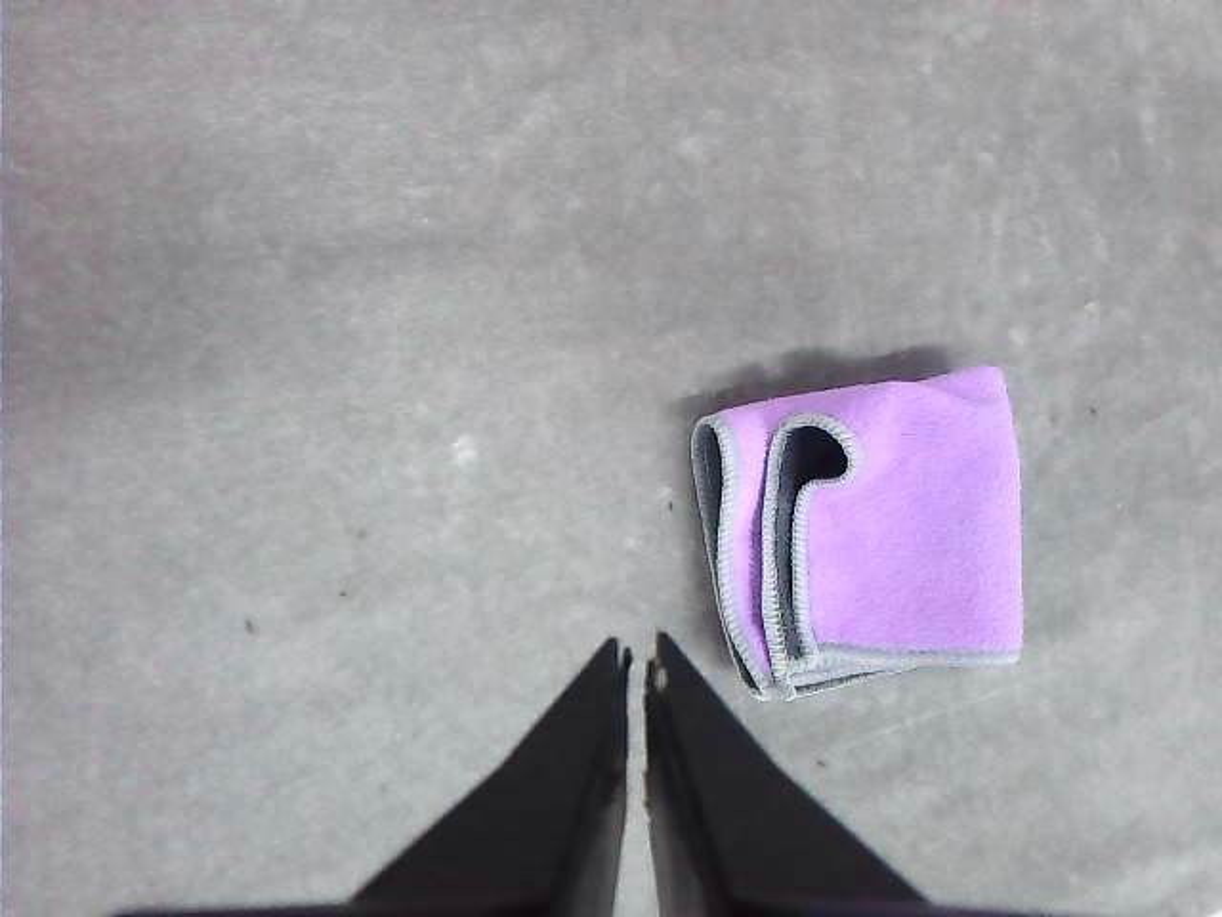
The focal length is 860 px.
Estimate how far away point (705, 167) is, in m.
0.336
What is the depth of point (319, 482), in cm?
28.1
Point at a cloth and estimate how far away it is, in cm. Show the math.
Position in the image: (863, 516)
Endpoints: (843, 387), (888, 671)
Apparent size = √((888 - 843)² + (671 - 387)²) = 288 px
Actual size ≈ 11.1 cm
Depth = focal length × actual size / apparent size = 860 × 11.1 / 288 = 33.1 cm
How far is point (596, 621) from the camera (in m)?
0.314
